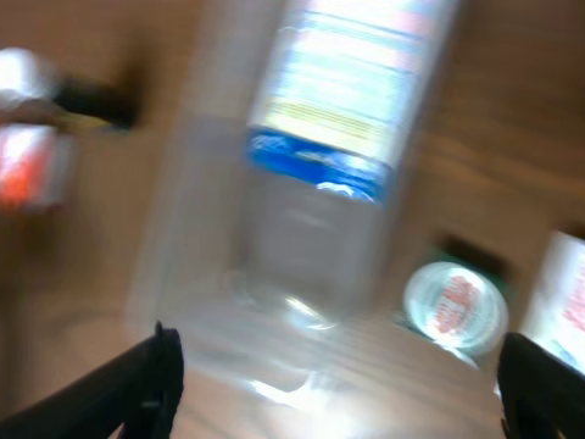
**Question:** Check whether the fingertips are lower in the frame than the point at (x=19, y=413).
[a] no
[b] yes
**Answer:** [a]

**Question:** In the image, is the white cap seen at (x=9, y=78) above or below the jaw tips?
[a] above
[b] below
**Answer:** [a]

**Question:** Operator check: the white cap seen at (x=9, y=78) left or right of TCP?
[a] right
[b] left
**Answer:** [b]

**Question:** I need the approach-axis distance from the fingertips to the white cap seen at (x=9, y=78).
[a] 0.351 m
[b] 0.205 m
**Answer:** [b]

